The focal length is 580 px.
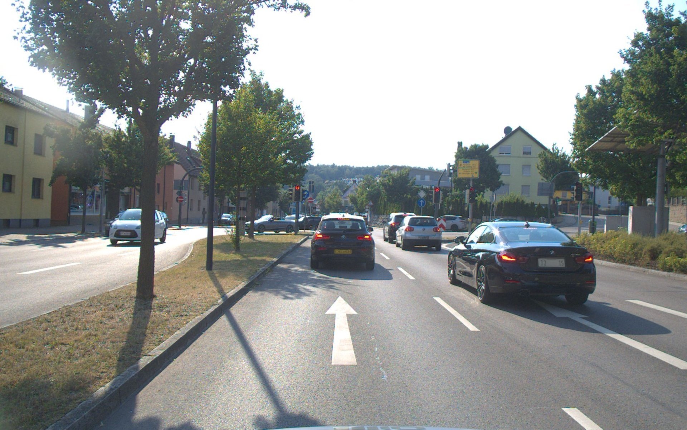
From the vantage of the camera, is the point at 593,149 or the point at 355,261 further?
the point at 593,149

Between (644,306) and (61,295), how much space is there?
32.7ft

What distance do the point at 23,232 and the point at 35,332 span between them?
99.6ft

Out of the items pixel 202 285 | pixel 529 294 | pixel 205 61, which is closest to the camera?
pixel 205 61

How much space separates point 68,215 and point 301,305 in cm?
3907

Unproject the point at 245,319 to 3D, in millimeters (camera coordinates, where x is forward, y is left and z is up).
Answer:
(8181, 1465, -1462)

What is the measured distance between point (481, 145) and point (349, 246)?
55.8 meters

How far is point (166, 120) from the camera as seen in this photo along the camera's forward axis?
8.27m

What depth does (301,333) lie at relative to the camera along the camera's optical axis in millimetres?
7262

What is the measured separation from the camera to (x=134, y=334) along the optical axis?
6.46 metres

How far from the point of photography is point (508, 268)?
9170 millimetres

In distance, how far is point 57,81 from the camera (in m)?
7.26

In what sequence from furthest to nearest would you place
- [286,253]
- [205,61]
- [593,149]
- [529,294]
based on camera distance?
1. [593,149]
2. [286,253]
3. [529,294]
4. [205,61]

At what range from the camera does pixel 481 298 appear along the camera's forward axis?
10.6 metres

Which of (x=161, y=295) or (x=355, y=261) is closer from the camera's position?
(x=161, y=295)

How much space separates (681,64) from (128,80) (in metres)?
13.8

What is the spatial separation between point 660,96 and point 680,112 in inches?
65.2

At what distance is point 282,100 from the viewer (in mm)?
28945

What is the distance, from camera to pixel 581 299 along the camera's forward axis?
9.84m

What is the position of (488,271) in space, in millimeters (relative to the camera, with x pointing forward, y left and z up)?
(9834, -2379, -972)

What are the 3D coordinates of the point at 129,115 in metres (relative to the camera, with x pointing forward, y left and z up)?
(8.10, 3.08, 1.29)

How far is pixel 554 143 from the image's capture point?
72426mm
